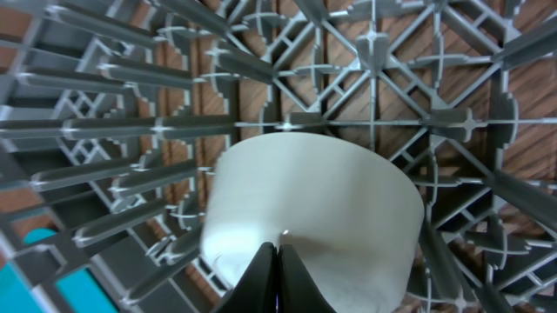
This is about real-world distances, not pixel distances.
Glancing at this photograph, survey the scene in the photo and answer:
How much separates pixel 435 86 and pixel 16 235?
12.27 inches

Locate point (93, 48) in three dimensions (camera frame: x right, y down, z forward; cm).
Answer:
(-16.9, -9.9, 25.9)

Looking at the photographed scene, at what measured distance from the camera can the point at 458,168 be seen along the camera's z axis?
0.616ft

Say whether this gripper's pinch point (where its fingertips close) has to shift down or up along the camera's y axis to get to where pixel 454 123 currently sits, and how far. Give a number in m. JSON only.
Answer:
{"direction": "up", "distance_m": 0.047}

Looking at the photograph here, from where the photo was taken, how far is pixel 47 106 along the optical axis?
10.93 inches

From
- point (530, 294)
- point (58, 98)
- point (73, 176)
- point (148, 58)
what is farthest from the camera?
point (58, 98)

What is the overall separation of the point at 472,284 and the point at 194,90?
25.4 cm

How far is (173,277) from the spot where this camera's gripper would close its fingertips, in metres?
0.22

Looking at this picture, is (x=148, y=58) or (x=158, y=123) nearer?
(x=158, y=123)

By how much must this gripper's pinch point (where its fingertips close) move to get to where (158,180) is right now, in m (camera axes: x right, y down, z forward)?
(-0.080, -0.018, 0.098)

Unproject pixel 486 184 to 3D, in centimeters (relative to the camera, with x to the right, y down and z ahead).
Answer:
(12.9, 1.8, 17.2)

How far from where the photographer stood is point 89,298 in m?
0.33

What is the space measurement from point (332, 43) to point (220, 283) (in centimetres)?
21.9

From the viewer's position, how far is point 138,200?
27.0cm

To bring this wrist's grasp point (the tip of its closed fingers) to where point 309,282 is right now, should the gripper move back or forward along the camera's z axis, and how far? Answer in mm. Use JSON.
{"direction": "back", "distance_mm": 28}

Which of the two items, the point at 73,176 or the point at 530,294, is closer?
the point at 530,294

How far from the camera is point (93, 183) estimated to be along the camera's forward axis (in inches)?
11.24

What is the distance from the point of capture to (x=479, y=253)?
0.19 meters

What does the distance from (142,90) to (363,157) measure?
0.20 meters

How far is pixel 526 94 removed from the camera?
169mm

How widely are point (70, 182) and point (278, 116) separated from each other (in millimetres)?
168

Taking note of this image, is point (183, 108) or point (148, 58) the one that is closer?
point (183, 108)

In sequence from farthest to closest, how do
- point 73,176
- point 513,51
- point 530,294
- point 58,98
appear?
point 58,98, point 73,176, point 530,294, point 513,51

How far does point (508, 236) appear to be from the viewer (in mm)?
168

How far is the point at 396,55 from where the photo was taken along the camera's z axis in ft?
0.62

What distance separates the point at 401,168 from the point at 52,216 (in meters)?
0.29

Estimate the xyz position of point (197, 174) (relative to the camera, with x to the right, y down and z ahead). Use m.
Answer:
(-0.067, 0.016, 0.239)
